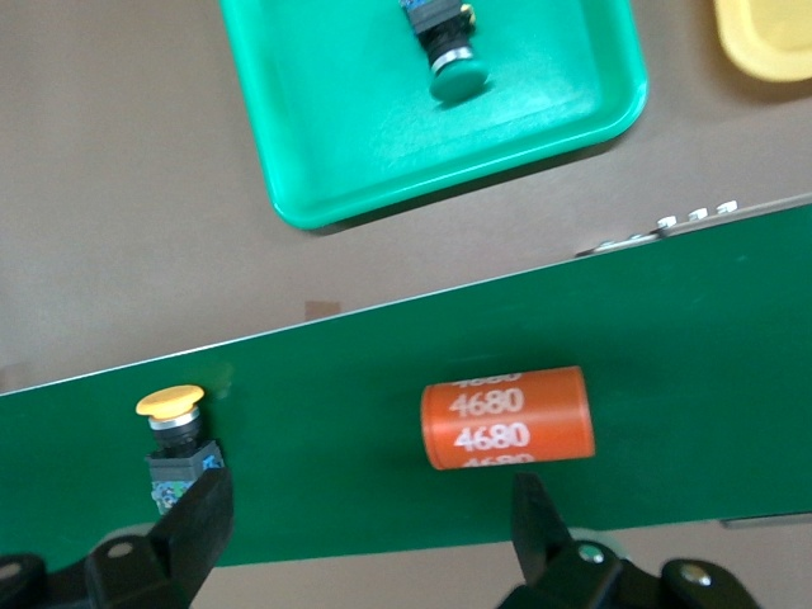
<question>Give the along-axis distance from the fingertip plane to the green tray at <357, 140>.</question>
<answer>roughly 8.3 inches</answer>
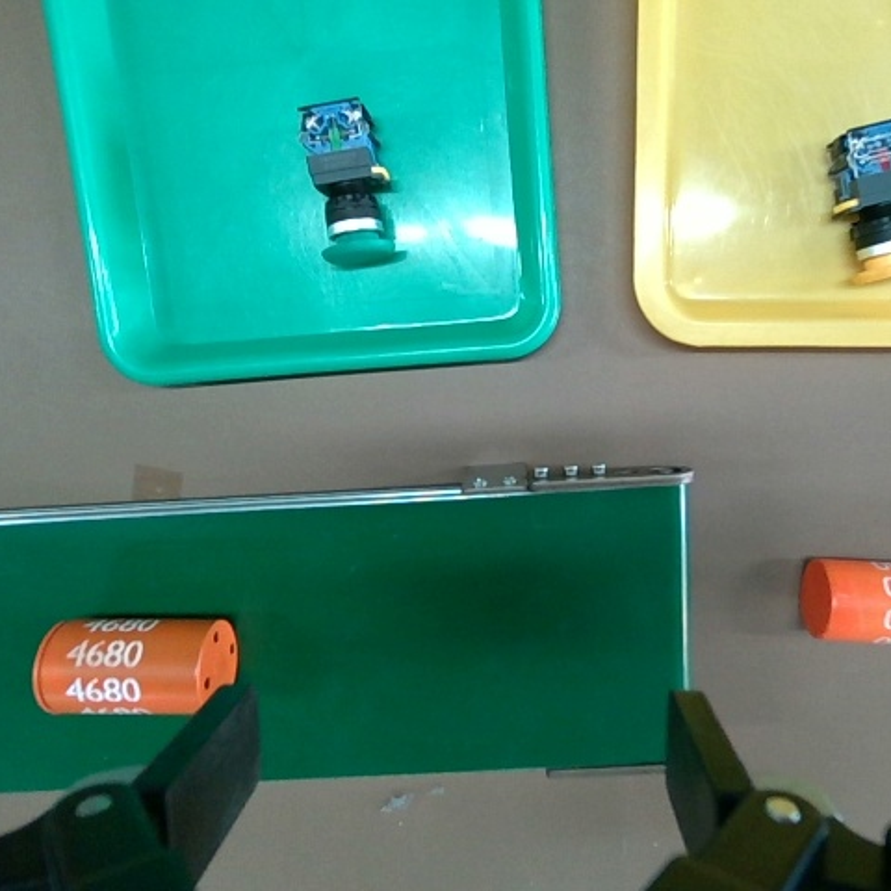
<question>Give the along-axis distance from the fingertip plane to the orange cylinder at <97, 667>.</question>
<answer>roughly 7.1 inches</answer>
